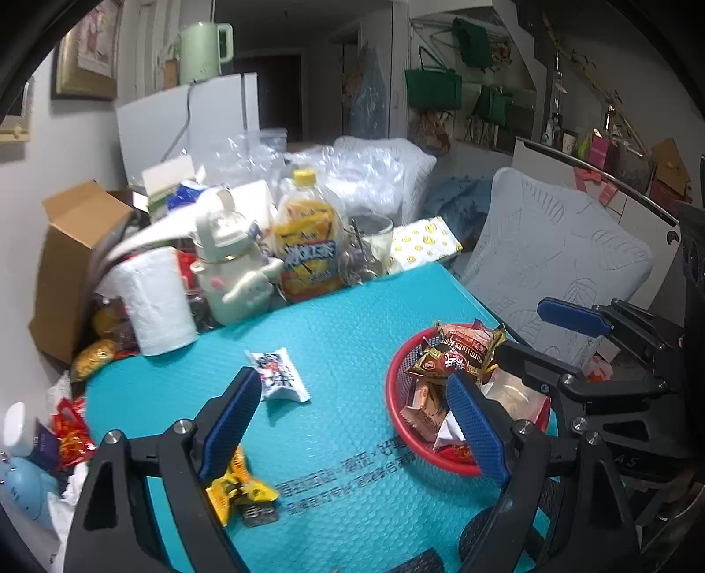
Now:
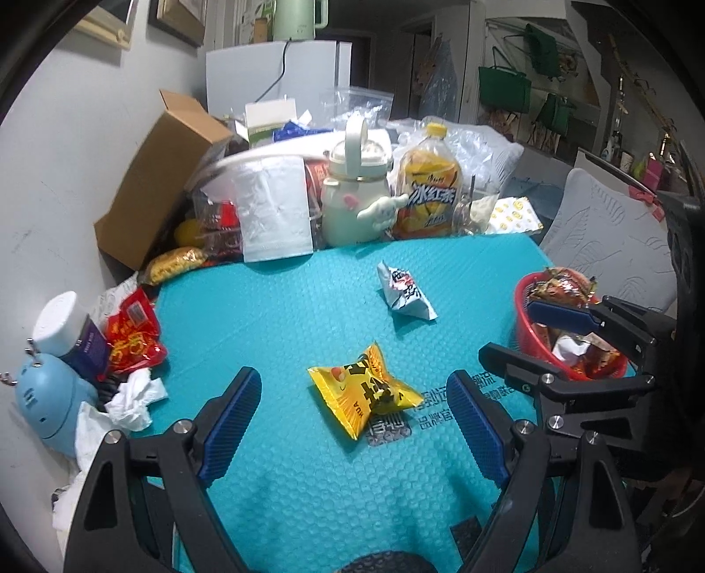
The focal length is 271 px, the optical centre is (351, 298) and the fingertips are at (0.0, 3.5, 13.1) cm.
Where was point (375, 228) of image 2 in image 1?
[248, 305]
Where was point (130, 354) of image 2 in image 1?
[72, 451]
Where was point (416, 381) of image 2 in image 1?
[281, 471]
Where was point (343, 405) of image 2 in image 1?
[212, 497]
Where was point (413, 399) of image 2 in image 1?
[269, 494]
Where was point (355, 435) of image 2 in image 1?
[225, 522]
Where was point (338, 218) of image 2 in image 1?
[214, 301]
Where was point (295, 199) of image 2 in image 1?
[168, 293]
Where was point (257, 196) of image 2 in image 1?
[135, 296]
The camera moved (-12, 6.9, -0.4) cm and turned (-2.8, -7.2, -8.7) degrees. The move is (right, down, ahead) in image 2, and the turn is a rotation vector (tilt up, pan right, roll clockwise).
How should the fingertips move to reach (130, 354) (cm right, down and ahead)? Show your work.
In image 1: (72, 451)
Lens distortion: too large to triangulate
Depth by eye ≈ 20.1 cm
Right of the camera ≈ -22.2 cm
Down from the camera ≈ 5.6 cm
Offset = (right, down, depth) - fingertips = (-22.2, 5.6, 20.1) - (0.0, 3.5, 13.1) = (-22.2, 2.1, 7.0) cm
Would the fingertips close on that exact spot? no
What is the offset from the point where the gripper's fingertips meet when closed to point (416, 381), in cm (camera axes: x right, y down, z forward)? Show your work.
In image 1: (281, 471)
Lens distortion: too large to triangulate
Depth by eye ≈ 24.0 cm
Right of the camera ≈ 6.0 cm
Down from the camera ≈ 7.7 cm
Offset = (right, down, depth) - fingertips = (6.0, 7.7, 24.0) - (0.0, 3.5, 13.1) = (6.0, 4.2, 10.9) cm
Would the fingertips close on that exact spot? no
